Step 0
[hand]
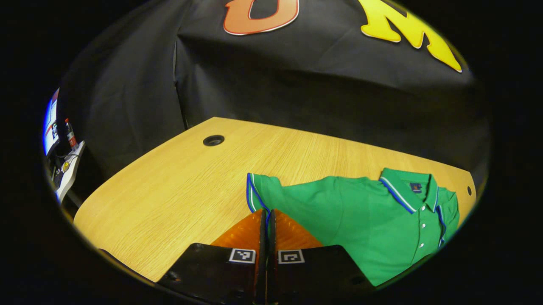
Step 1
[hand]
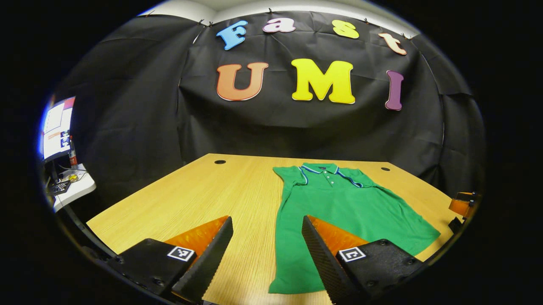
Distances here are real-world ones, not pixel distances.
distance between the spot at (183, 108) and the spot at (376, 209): 41.6 inches
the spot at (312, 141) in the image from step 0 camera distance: 11.9 inches
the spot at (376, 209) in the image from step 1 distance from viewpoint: 10.1 inches
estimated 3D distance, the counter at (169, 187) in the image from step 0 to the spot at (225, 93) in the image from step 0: 14.1 inches
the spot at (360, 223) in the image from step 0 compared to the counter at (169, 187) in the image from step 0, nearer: The spot at (360, 223) in the image from step 0
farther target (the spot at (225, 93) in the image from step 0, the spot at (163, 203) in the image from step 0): The spot at (225, 93) in the image from step 0
